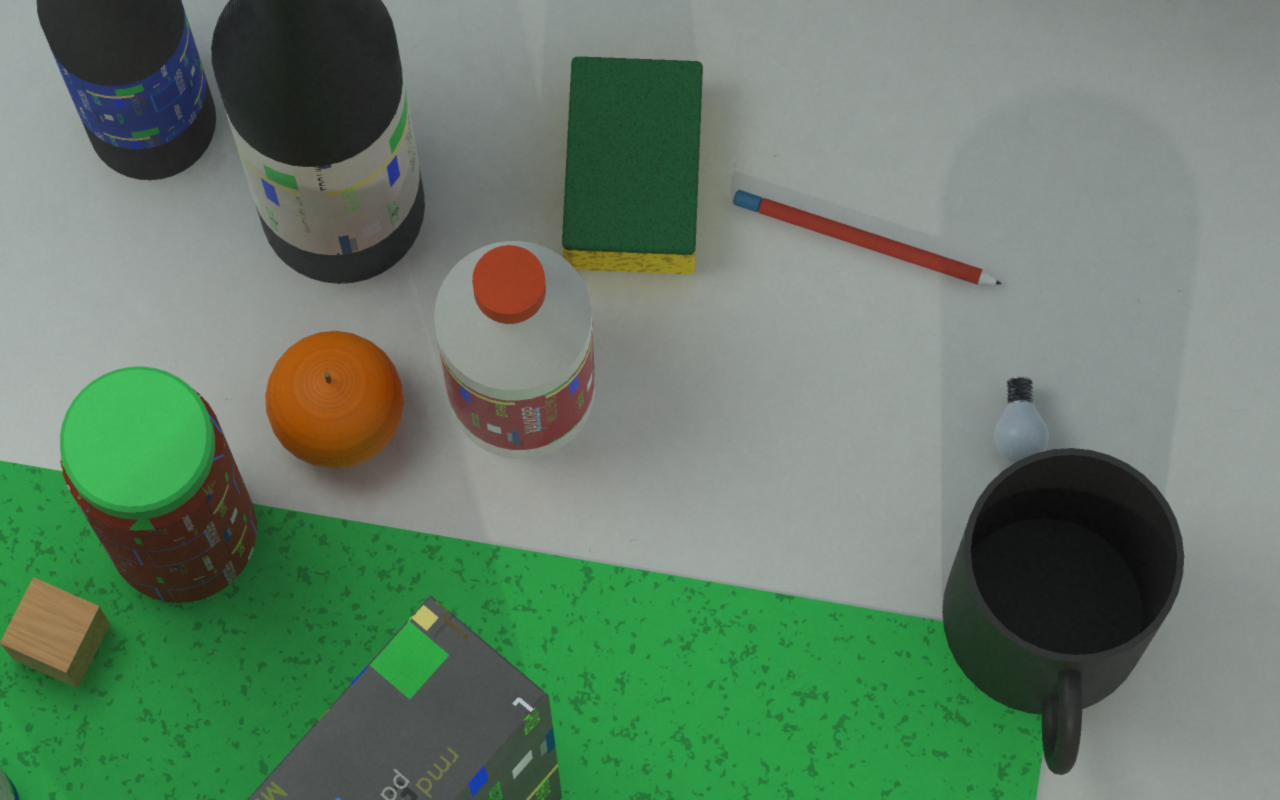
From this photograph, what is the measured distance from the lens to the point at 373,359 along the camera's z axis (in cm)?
151.3

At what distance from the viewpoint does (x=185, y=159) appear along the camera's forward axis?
5.186ft

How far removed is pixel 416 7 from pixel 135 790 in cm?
38.9

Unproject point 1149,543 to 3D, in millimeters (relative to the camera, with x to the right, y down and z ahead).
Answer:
(219, 62, 1477)

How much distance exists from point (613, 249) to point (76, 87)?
0.812 ft

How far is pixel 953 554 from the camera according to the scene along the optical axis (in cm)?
153.7

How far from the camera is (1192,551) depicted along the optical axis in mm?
1537

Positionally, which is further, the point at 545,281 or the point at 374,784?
the point at 545,281

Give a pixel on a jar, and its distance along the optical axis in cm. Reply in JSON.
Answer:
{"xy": [158, 484], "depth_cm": 138.8}

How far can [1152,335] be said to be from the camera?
1567 millimetres

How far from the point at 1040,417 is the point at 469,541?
261 mm

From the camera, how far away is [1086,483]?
147.4cm

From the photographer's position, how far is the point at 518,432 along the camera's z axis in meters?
1.509

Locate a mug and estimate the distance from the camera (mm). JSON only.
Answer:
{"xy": [1061, 587], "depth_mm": 1527}

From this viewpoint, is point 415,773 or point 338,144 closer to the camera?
point 415,773

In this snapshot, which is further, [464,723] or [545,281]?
[545,281]

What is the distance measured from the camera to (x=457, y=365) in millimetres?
1451

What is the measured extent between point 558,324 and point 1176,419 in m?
0.302

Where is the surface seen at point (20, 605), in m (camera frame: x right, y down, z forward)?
(-0.269, 0.089, 1.497)
